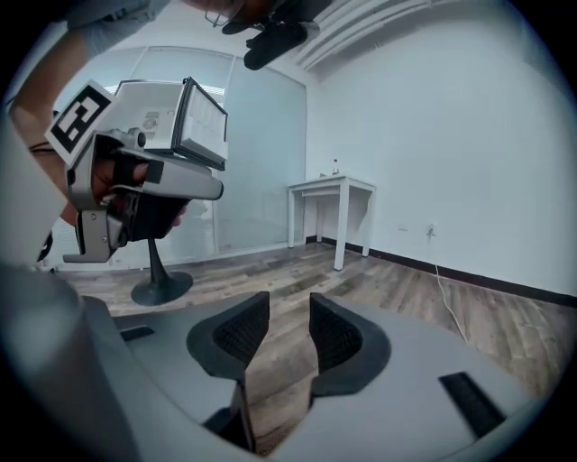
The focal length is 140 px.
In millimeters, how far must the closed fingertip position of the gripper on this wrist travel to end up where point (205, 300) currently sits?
782

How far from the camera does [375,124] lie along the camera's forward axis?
3.596 feet

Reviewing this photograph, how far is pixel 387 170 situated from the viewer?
1106mm

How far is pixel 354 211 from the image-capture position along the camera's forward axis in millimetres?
1452

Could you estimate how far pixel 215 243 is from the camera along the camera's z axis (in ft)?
3.994

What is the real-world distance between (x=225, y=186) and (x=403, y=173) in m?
1.667

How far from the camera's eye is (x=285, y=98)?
138.8 cm

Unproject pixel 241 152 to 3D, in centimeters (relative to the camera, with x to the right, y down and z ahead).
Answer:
(-48.8, -73.3, 123.4)

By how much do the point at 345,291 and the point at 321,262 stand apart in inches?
18.58

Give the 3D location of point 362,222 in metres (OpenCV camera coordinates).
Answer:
(0.797, -0.029, 1.387)

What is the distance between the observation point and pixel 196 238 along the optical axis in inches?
43.84

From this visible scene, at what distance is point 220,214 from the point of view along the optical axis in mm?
1224

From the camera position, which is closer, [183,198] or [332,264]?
[183,198]

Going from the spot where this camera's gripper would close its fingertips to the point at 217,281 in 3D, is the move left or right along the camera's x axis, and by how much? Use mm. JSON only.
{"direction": "left", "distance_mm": 486}

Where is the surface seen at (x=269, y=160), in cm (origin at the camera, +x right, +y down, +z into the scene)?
(-22.9, -71.7, 141.5)

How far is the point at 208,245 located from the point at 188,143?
3.116 ft

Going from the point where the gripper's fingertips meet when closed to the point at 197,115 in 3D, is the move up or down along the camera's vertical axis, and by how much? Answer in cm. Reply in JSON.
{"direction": "up", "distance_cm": 64.1}

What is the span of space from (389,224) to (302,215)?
3.344ft

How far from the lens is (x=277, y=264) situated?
1154 millimetres

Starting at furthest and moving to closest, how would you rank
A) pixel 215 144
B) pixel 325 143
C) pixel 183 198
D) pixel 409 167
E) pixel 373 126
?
1. pixel 325 143
2. pixel 373 126
3. pixel 409 167
4. pixel 215 144
5. pixel 183 198

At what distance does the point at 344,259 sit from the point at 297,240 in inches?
26.73

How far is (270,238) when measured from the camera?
61.54 inches

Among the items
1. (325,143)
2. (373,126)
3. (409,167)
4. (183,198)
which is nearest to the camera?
(183,198)

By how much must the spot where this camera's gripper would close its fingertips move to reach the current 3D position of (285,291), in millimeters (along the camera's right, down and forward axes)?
(-20, 347, 672)

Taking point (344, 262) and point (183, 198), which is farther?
point (344, 262)

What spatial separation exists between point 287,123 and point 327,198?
3.640 ft

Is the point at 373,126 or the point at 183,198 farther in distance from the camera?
the point at 373,126
